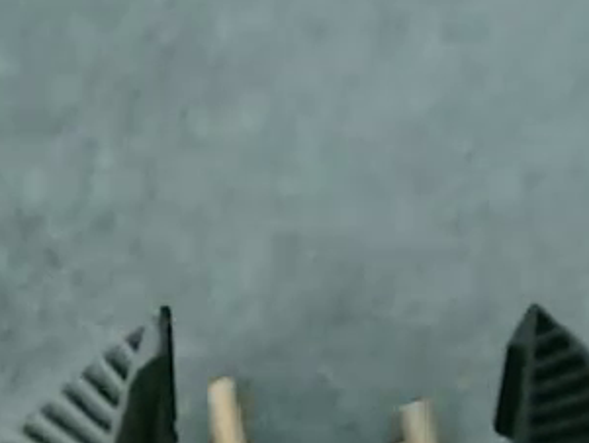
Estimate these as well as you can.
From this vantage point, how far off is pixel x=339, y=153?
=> roughly 23.5 cm
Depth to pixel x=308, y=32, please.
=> roughly 23.5 cm
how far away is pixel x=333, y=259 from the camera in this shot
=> roughly 23.2 cm
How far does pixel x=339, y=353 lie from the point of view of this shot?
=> roughly 23.0 cm
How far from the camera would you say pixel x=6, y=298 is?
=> roughly 20.3 cm
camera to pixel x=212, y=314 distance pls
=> roughly 22.1 cm
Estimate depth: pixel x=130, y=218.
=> roughly 21.8 cm
